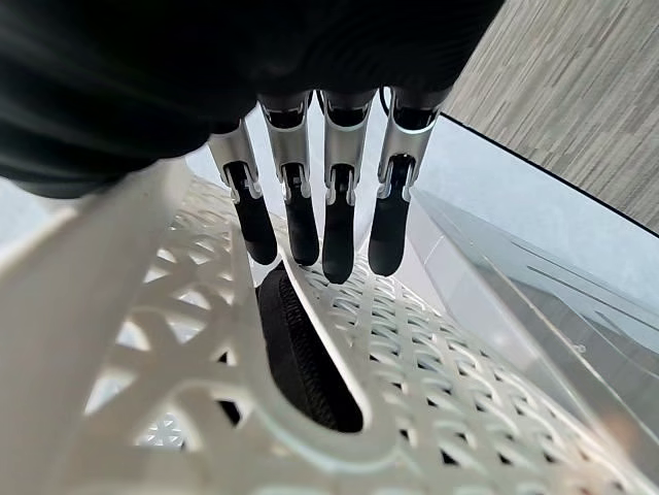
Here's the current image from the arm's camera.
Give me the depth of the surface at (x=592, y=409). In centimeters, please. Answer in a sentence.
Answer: The estimated depth of the surface at (x=592, y=409) from the camera is 11.7 cm.
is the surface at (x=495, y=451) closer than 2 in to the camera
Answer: No.
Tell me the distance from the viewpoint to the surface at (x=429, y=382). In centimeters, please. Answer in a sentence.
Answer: The surface at (x=429, y=382) is at a depth of 8.9 cm.
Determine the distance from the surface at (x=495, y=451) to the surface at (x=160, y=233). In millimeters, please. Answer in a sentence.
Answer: In the real scene, the surface at (x=495, y=451) and the surface at (x=160, y=233) are separated by 100 mm, point to point.
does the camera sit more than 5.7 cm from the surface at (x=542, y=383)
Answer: Yes.
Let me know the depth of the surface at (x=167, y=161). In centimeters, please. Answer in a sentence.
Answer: The distance between the lens and the surface at (x=167, y=161) is 11.9 cm.
